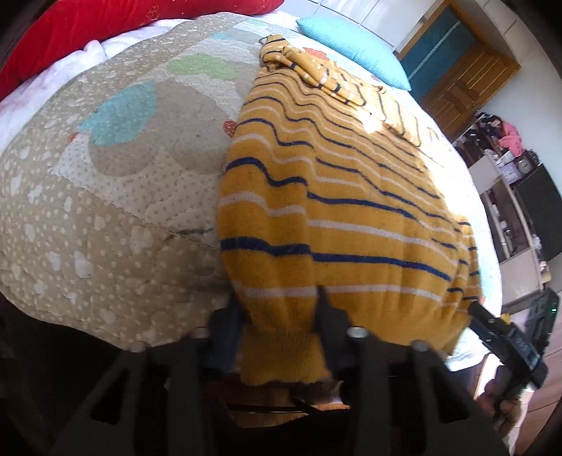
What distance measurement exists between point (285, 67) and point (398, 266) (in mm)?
261

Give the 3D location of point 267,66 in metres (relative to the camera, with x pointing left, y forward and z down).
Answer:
(0.014, 0.218, -0.220)

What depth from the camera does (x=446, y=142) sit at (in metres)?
0.488

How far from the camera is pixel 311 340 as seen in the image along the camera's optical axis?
9.7 centimetres

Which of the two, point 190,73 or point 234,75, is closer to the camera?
point 190,73

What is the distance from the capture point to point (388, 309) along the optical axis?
12.9cm

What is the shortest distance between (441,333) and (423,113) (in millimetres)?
731

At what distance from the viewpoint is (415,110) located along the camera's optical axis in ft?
1.608

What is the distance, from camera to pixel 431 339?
0.139m

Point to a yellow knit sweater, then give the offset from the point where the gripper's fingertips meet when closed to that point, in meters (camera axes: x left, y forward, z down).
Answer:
(337, 210), offset (-0.037, 0.003, -0.051)

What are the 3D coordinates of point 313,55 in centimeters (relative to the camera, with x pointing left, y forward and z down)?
(-8.2, 37.5, -42.7)

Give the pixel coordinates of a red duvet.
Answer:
(105, 27)

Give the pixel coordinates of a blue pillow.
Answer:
(351,52)

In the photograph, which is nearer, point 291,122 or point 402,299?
point 402,299

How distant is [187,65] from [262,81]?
0.097 m

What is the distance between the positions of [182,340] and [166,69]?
0.250 meters

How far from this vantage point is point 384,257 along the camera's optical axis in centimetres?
13.7

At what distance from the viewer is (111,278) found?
0.295ft

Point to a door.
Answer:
[463,77]

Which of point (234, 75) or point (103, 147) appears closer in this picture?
point (103, 147)

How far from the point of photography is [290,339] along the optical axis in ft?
0.315
